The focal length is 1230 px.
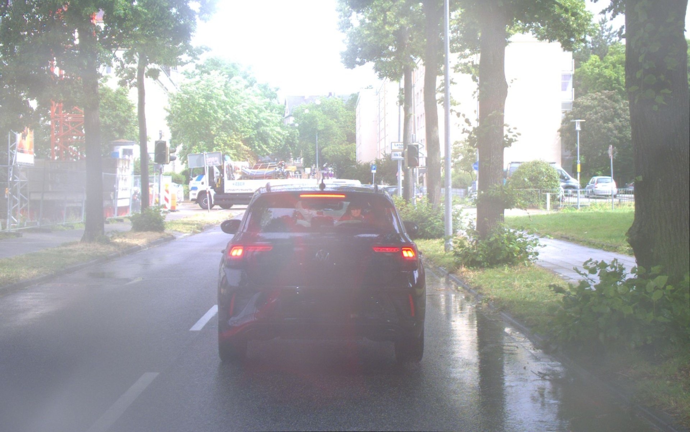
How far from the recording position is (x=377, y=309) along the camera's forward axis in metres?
9.81

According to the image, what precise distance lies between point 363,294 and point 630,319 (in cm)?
211

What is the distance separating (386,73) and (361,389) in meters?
35.9

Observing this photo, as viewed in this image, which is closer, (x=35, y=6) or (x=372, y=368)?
(x=372, y=368)

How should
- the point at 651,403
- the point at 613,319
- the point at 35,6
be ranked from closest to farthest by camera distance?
the point at 651,403 < the point at 613,319 < the point at 35,6

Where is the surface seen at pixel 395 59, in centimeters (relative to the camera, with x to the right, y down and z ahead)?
(208, -601, 4893)

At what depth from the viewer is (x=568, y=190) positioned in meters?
72.4

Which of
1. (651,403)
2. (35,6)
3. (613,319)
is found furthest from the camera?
(35,6)

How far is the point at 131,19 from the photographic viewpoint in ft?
93.3

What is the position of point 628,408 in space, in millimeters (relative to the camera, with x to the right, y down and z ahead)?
(2010, 1370, 8670)

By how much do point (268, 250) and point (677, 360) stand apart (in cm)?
328

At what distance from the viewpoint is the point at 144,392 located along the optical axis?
31.5 ft

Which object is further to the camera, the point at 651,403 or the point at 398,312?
the point at 398,312

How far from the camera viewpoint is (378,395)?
9.54 metres

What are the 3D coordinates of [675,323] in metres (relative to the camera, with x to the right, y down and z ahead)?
(2.59, 0.86, 9.58)

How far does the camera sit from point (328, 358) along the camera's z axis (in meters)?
9.81

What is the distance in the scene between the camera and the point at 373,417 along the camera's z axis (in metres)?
8.26

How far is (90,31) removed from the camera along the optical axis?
1095 inches

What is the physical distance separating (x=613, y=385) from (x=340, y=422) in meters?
2.51

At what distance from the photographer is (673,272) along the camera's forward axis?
32.5 feet

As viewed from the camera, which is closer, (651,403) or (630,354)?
(651,403)

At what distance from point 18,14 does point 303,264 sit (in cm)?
2192

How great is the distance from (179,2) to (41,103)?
5286 millimetres
